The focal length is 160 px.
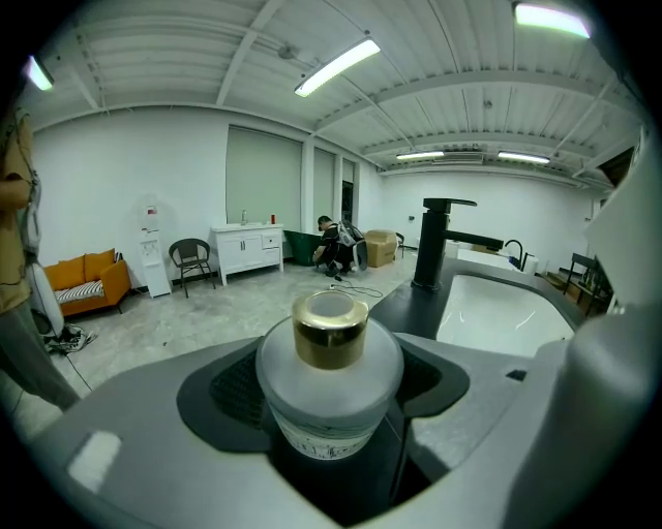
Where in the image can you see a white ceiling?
(207, 53)

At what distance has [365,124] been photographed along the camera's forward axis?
8.312ft

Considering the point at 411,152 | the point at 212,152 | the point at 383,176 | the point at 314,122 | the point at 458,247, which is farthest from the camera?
the point at 383,176

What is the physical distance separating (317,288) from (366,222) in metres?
3.413

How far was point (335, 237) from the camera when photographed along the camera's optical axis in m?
2.171

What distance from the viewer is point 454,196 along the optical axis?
3621 millimetres

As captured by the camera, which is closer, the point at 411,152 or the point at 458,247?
the point at 411,152

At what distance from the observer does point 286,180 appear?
112.12 inches

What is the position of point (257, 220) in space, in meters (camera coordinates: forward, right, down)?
(2.606, -1.301, -0.740)

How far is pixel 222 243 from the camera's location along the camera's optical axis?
70.68 inches

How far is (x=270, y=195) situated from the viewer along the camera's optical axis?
8.829ft

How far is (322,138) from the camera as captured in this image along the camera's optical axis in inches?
119.53

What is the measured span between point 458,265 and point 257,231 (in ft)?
7.439

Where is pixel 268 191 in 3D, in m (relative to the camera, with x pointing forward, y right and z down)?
(2.643, -1.133, -1.301)

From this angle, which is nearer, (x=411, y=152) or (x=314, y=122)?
(x=314, y=122)

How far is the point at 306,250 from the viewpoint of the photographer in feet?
8.895

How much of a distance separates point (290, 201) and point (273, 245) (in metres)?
1.190

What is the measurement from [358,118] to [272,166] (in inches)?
74.51
